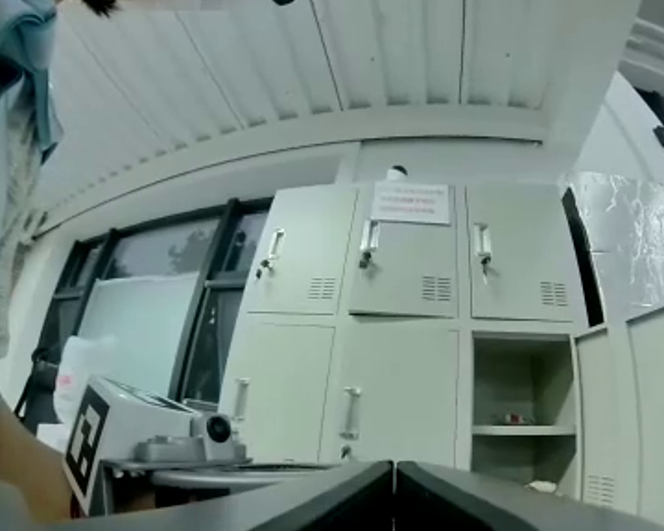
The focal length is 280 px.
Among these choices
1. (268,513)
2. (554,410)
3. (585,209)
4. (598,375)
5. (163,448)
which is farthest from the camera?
(585,209)

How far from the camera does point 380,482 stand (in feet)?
0.27

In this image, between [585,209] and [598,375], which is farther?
[585,209]

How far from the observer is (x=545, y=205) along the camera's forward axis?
63.1cm

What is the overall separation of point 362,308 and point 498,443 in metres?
0.65

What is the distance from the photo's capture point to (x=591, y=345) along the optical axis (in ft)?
1.32

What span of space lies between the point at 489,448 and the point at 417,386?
0.49 meters

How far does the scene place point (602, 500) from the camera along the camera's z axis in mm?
239

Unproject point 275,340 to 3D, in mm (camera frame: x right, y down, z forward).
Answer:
(-143, 180, 684)

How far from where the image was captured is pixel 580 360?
0.42 metres

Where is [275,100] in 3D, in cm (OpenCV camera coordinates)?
(-37.5, -101.8, 170.1)

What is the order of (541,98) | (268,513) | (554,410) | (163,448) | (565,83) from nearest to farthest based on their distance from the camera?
(268,513) < (163,448) < (554,410) < (565,83) < (541,98)

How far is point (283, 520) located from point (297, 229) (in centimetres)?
80.8

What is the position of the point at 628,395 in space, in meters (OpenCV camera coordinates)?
(0.508, 0.209, 0.276)

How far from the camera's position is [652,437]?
0.20m

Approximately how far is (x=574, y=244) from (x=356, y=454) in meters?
0.81

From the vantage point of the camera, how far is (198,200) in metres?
2.26

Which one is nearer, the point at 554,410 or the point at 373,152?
the point at 554,410

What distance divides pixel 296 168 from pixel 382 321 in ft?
4.84

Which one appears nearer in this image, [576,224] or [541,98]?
[576,224]

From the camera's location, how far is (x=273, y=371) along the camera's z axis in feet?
2.11

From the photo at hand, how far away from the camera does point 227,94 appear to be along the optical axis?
1.69m

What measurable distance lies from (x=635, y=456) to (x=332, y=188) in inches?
39.10
